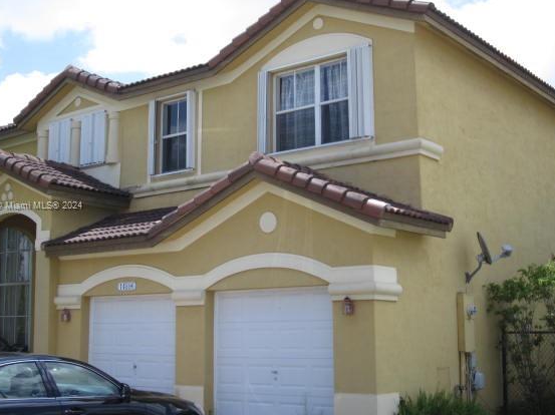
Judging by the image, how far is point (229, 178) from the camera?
11630 mm

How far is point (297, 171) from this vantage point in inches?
441

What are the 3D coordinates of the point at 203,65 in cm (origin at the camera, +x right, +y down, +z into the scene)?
(-142, -272, 1465)

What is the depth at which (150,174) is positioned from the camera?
15506 millimetres

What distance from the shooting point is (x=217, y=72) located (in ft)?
48.0

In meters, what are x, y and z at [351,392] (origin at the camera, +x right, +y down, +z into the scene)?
(1.03, 2.56, 10.62)

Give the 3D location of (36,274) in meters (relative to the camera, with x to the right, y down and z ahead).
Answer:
(-4.57, 1.27, 14.47)

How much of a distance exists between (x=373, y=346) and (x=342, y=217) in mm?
1860

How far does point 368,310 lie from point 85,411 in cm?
426

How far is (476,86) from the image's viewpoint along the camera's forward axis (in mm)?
14239

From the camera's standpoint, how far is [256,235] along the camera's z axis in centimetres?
1181

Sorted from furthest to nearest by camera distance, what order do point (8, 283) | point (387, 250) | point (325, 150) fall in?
point (8, 283) → point (325, 150) → point (387, 250)

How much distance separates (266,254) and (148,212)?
4.23 metres

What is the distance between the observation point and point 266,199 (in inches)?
461

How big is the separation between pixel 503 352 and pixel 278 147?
5.42 m

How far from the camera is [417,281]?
11592mm

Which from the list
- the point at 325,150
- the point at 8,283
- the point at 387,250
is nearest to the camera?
the point at 387,250

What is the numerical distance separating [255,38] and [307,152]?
95.6 inches

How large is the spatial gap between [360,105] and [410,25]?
1.52m

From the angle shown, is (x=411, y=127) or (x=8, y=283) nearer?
(x=411, y=127)

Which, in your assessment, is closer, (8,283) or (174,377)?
(174,377)

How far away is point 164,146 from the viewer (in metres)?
15.7
